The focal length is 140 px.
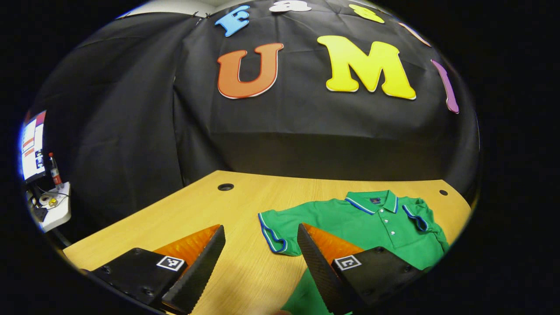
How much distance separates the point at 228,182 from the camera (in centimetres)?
44.8

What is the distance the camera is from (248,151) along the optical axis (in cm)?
50.4

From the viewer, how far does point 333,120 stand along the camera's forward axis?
38.1cm

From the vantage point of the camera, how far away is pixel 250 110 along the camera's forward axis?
453 mm

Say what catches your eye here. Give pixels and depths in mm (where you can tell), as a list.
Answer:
- bottle [54,169]
- table [183,209]: 282 mm
- black cloth wall [131,131]
- monitor [32,139]

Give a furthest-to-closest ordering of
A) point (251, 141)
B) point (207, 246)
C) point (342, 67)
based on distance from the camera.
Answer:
1. point (251, 141)
2. point (342, 67)
3. point (207, 246)

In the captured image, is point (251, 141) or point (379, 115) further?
point (251, 141)

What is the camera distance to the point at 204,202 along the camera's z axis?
12.74 inches

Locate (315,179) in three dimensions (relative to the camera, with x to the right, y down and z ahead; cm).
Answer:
(12.3, 7.4, 45.6)

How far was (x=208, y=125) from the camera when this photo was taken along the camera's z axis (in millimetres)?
513

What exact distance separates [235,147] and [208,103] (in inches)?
9.68

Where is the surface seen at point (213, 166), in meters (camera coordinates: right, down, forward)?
(-0.290, 0.030, 0.579)

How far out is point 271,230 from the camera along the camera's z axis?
8.93 inches

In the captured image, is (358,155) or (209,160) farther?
(209,160)

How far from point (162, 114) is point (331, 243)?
71.4 centimetres

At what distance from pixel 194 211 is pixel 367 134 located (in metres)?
0.540

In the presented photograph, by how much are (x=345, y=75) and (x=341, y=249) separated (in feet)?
1.551

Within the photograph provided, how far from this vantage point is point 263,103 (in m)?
0.433
